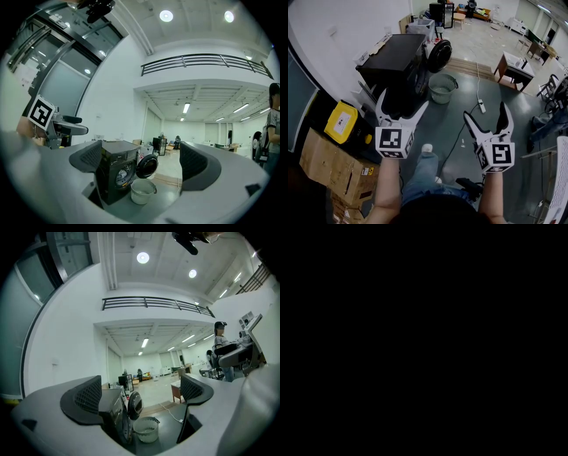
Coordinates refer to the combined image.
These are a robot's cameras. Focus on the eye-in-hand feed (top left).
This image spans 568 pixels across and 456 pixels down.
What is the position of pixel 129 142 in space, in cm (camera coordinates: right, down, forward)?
(-34.3, 98.9, 197.0)

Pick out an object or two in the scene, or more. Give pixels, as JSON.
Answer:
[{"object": "basket", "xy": [142, 192]}]

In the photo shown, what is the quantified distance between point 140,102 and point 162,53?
261.4 cm

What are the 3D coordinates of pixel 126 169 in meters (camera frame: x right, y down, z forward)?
(-0.193, 0.827, 0.729)

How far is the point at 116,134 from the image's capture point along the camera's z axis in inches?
60.60

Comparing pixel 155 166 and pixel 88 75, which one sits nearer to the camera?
pixel 155 166

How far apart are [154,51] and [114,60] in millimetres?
2544

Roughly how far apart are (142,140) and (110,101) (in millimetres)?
2233

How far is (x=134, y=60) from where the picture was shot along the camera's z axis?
2107mm

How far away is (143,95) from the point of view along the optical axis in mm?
2570

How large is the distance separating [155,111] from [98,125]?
12.065 ft

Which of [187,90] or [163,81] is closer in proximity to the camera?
[163,81]

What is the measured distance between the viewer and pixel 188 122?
506.7 centimetres

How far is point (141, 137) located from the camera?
2640 mm

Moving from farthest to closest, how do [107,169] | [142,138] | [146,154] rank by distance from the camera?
1. [142,138]
2. [146,154]
3. [107,169]

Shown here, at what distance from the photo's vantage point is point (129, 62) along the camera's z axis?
1866 mm

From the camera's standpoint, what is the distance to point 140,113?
2589mm

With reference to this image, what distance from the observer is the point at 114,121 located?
149.9 cm
